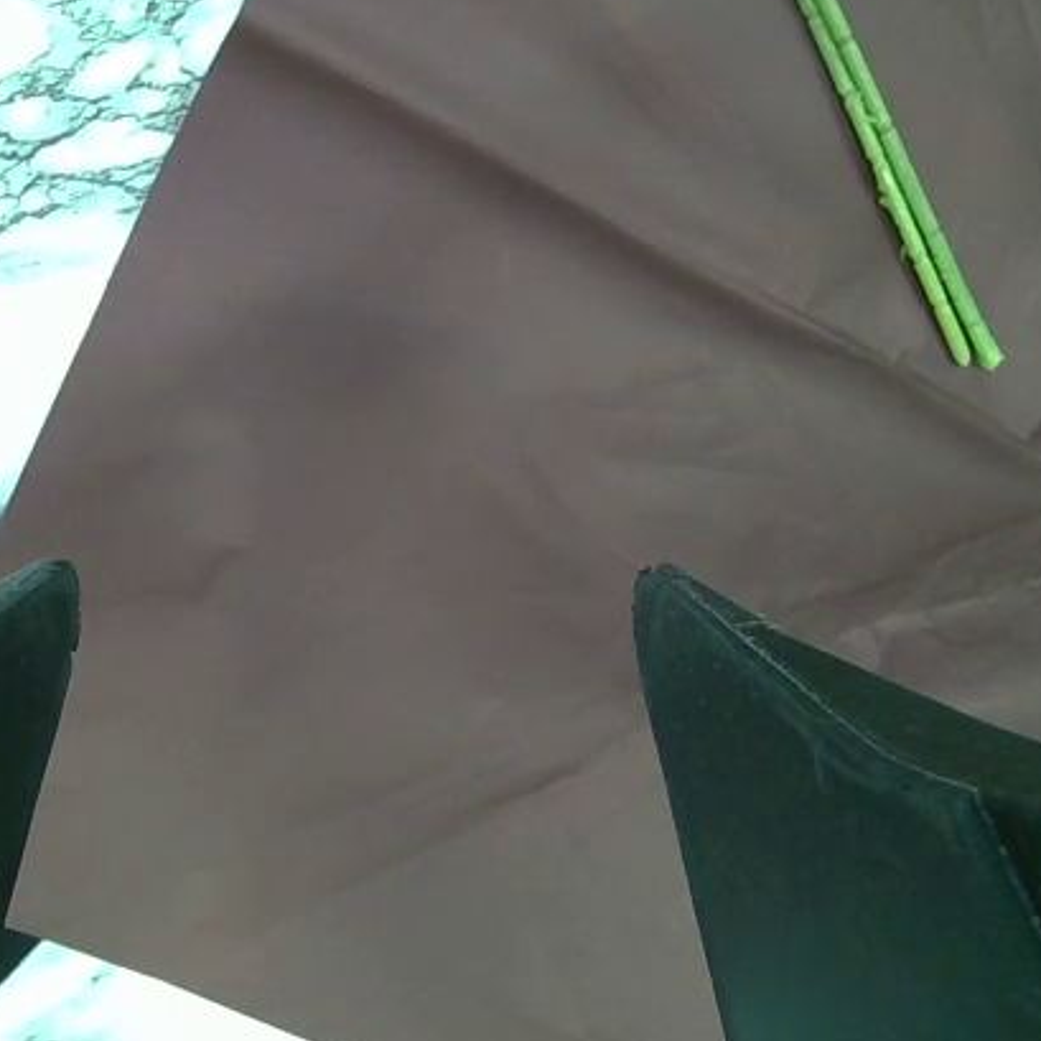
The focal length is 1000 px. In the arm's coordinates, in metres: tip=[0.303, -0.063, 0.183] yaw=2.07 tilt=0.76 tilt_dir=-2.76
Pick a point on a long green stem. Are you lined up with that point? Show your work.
Long green stem: at (909, 207)
Spot straight below the gripper: (318, 455)
Offset right in the image ≈ 0.192 m
Offset up in the image ≈ 0.078 m
Image right, in the arm's axes = (cos(yaw), sin(yaw)) = (cos(2.07), sin(2.07)) = (-0.479, 0.878)
Image up, in the arm's axes = (-sin(yaw), cos(yaw)) = (-0.878, -0.479)
Move = offset right × image right + offset up × image up = 0.192 × (-0.479, 0.878) + 0.078 × (-0.878, -0.479) = (-0.160, 0.131) m
Target = tip + move = (0.303, -0.063) + (-0.160, 0.131) = (0.143, 0.068) m
Distance to move = √((-0.160)² + 0.131²) = 0.207 m
Lined up (within 0.02 m)? 0.207 ≥ 0.02, so no
